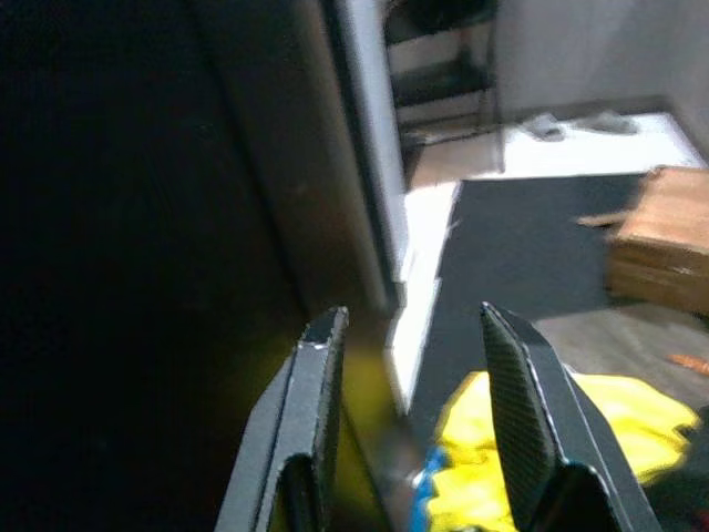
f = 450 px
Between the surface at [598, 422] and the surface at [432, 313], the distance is 122 centimeters.
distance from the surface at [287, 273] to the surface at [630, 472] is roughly 20 centimeters
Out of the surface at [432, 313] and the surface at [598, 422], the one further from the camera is the surface at [432, 313].
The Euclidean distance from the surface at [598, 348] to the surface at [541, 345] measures 112 centimeters.
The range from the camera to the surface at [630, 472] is 7 centimeters.
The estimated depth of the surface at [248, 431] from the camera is 7 centimeters.
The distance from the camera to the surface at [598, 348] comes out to 106 centimeters.
